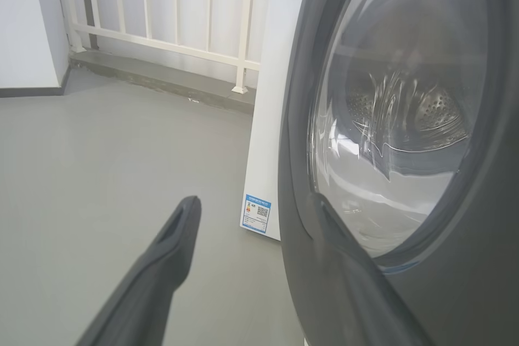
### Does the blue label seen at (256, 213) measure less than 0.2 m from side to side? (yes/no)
yes

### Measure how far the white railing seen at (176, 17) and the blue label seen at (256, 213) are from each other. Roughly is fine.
about 1.10 m

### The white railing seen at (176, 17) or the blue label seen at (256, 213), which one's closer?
the blue label

